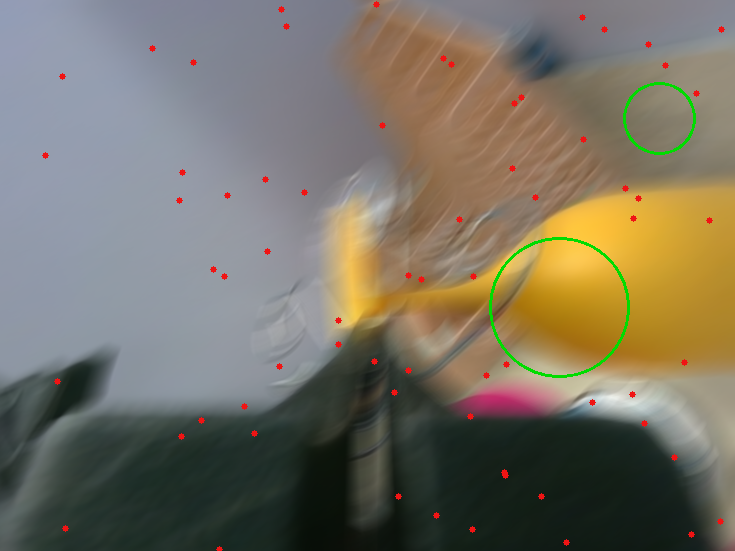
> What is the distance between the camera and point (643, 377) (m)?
Approx. 0.43 metres.
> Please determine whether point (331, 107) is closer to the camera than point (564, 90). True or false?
False.
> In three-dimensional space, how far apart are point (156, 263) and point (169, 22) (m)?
Approx. 0.35 metres.
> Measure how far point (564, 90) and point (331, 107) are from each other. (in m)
Approx. 0.37 metres.
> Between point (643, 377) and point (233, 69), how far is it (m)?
Approx. 0.68 metres.
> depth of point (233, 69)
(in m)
Approx. 0.68 metres.
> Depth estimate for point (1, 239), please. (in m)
Approx. 0.61 metres.
